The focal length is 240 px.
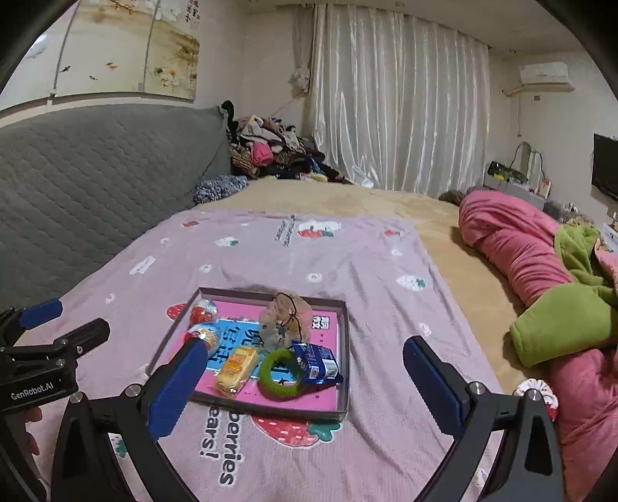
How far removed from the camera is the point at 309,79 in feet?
6.325

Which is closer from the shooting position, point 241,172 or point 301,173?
point 241,172

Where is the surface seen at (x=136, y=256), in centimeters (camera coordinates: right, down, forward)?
(-52.1, -4.3, 59.1)

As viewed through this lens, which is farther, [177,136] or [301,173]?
[301,173]

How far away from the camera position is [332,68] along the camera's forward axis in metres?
1.773

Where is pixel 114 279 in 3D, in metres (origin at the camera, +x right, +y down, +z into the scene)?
(-0.525, 0.025, 0.490)

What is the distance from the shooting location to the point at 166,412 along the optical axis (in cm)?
6.2

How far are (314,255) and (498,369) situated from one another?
0.525 m

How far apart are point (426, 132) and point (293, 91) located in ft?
5.044

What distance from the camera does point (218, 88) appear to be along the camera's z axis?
1553mm

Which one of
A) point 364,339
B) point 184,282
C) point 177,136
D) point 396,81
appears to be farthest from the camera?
point 396,81

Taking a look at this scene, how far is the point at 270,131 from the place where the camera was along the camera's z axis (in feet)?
5.700

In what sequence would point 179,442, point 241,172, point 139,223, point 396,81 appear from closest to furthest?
1. point 179,442
2. point 139,223
3. point 241,172
4. point 396,81

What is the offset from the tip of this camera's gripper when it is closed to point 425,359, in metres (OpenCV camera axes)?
(0.049, 0.001, -0.043)

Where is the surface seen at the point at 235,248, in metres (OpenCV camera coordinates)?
(-0.205, -0.062, 0.655)

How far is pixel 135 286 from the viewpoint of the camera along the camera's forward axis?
1.590ft

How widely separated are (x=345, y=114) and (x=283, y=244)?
2.071m

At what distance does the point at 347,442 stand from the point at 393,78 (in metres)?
2.840

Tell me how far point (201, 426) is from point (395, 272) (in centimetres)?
53.5

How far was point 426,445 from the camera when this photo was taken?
219mm

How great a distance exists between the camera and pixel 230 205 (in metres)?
1.058

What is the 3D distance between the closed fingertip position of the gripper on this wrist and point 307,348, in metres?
0.215

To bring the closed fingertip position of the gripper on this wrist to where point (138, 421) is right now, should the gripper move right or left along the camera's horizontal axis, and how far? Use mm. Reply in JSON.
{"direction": "left", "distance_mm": 53}

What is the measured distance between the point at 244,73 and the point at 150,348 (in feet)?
9.536

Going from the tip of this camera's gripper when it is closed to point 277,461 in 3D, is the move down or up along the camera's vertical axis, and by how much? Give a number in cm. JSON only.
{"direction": "down", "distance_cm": 19.6}

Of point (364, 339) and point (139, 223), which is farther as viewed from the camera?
point (139, 223)

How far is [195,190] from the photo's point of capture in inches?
45.82
